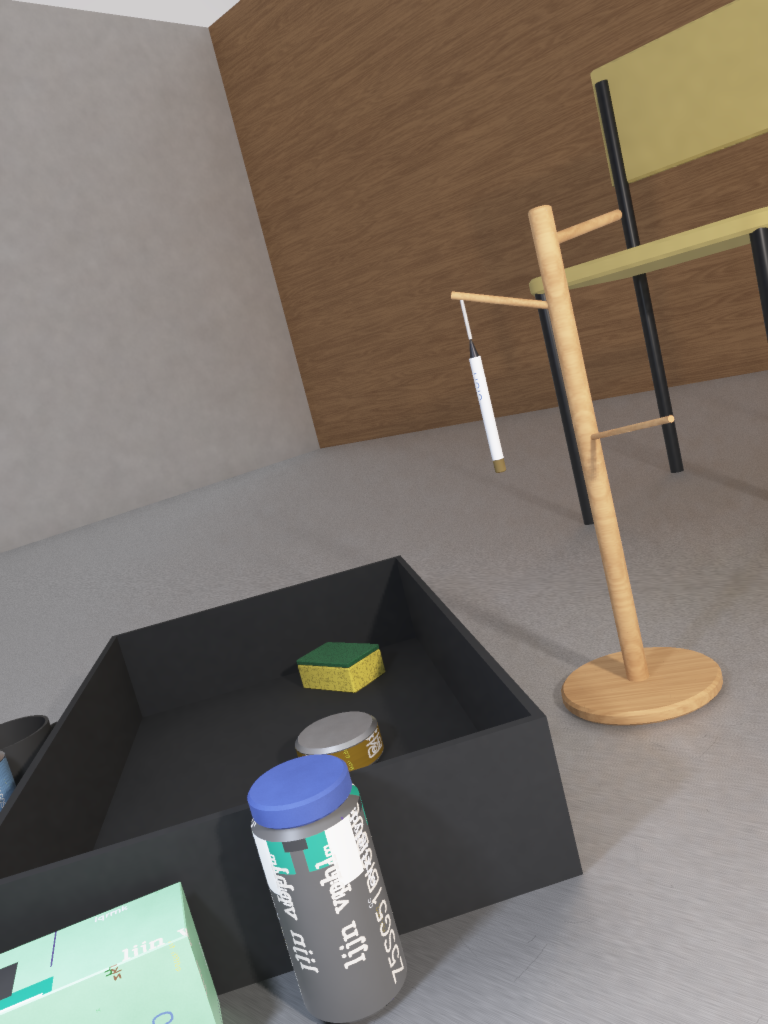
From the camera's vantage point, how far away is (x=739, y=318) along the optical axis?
3297 millimetres

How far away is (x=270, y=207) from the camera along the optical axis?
4.876 meters

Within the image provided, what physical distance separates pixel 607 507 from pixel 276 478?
3.281 m

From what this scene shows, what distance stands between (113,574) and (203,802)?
5.483ft

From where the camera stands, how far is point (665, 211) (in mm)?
3369

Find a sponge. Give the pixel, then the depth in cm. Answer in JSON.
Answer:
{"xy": [341, 666], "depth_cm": 101.1}

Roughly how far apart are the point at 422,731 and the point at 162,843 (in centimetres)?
37.4

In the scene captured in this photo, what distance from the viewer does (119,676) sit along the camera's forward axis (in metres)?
1.057

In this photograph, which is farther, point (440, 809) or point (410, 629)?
point (410, 629)

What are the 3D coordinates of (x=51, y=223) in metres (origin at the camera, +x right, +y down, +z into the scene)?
(-1.622, -1.407, 4.066)

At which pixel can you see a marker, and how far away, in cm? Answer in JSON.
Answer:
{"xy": [486, 410], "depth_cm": 80.5}

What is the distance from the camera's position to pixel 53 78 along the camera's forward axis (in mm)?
4118

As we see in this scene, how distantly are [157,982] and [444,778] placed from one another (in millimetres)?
208

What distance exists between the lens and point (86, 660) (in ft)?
4.934

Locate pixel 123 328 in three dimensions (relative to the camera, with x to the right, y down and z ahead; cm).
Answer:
(-134.4, -94.7, 430.3)

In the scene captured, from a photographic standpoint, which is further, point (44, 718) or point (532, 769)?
point (44, 718)

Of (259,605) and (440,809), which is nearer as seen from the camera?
(440,809)

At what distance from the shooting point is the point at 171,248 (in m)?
4.533

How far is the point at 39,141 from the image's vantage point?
159.38 inches
